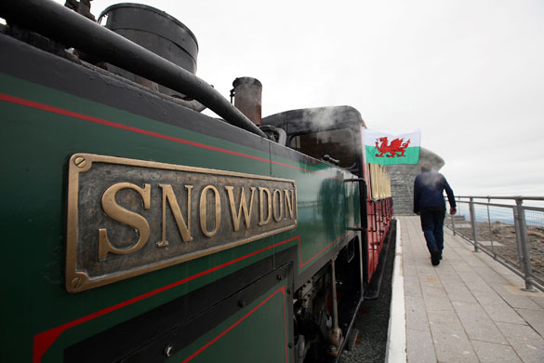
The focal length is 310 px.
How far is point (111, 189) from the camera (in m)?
1.242
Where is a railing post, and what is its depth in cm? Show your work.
Position in the image: (524, 246)
Opposite edges: (518, 198), (530, 290)
Apparent size = √((530 − 518)² + (290 − 198)²) = 93 px
Actual size ≈ 117.6 cm
Distance = focal length × actual size ÷ apparent size = 310 × 117.6 ÷ 93 = 392.0 cm
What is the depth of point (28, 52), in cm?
115.7
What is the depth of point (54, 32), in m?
1.240
